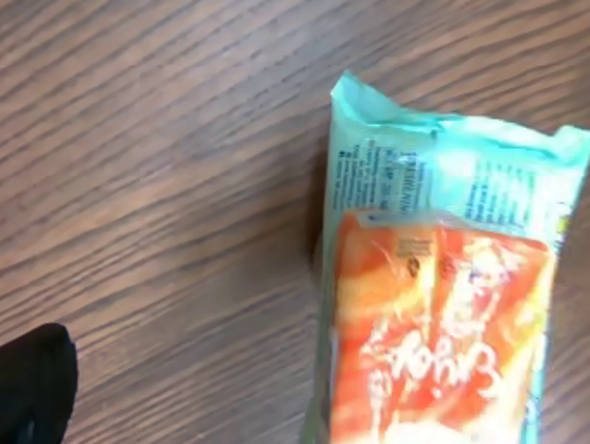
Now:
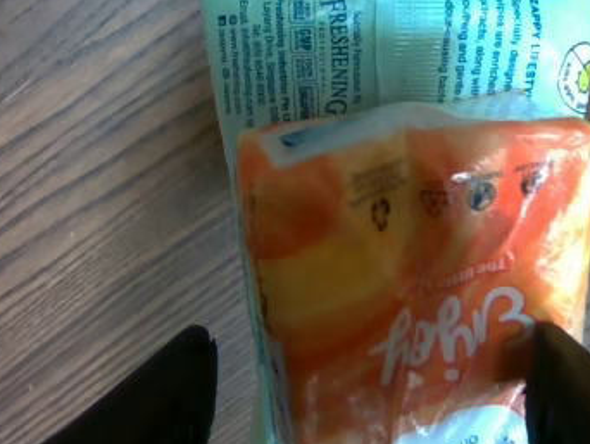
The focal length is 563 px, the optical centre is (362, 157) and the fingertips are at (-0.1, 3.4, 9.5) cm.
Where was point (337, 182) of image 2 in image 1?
[391, 241]
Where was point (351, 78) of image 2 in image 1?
[412, 200]
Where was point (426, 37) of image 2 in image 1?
[462, 183]
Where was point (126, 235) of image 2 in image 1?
[210, 294]
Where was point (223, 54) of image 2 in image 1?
[338, 173]
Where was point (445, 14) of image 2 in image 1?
[475, 171]
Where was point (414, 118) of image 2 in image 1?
[443, 220]
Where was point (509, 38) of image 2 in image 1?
[514, 192]
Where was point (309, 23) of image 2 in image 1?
[393, 164]
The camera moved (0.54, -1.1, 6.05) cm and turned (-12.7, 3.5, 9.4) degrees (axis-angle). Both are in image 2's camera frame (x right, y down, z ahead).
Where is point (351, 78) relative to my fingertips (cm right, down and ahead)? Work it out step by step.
In image 1: (412, 200)
Lens distortion: small
Corrected for the turn = (412, 200) rotated by (12.7, -3.5, -9.4) degrees = (374, 69)
Parallax in x = 374 - 351 = 23 px
Pixels from centre = 374 - 362 = 12 px
Depth = (focal length · move right - pixels from centre · move ahead) / parallax = (563 · 0.54 - 12 · 6.05) / 23 = (304.02 - 72.6) / 23 = 231.42 / 23 = 10.1 cm
Right of the camera = (x - centre x) · depth / focal length = (351 - 362) · 10.1 / 563 = -0.2 cm
Down from the camera = (y - centre y) · depth / focal length = (78 - 157) · 10.1 / 563 = -1.4 cm
From the fingertips = (right, down, depth) - fingertips = (-0.2, -1.4, 10.1) - (-0.1, 3.4, 9.5) = (-0.1, -4.8, 0.6) cm
Between the fingers? no
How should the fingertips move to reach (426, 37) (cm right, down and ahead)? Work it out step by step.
In image 1: (462, 183)
Lens distortion: small
Corrected for the turn = (462, 183) rotated by (12.7, -3.5, -9.4) degrees = (421, 44)
Parallax in y = 44 - 37 = 7 px, too small to triangulate
Depth ≈ 9.6 cm
Right of the camera = (x - centre x) · depth / focal length = (426 - 362) · 9.6 / 563 = 1.1 cm
Down from the camera = (y - centre y) · depth / focal length = (37 - 157) · 9.6 / 563 = -2.0 cm
From the fingertips = (right, down, depth) - fingertips = (1.1, -2.0, 9.6) - (-0.1, 3.4, 9.5) = (1.2, -5.4, 0.1) cm
Between the fingers? no
